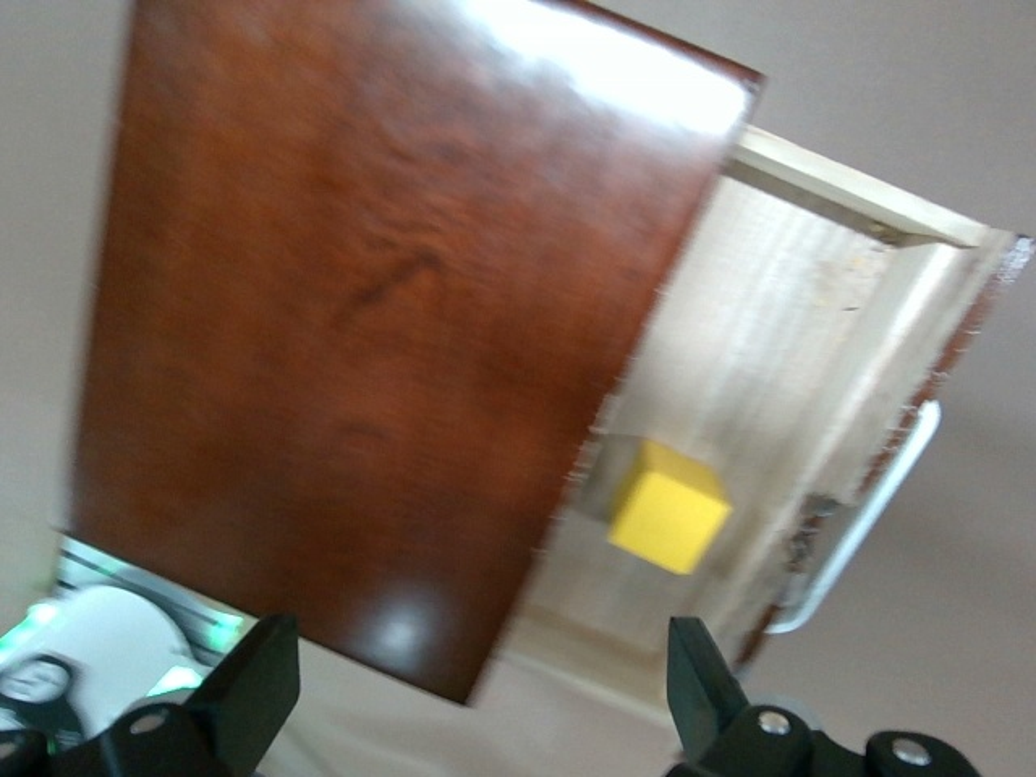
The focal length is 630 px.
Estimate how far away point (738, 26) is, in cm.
41.4
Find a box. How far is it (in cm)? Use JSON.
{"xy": [405, 324], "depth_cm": 28.8}
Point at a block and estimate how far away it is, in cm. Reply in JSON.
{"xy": [666, 512], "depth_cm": 34.2}
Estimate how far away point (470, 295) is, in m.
0.279
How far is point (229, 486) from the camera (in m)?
0.329
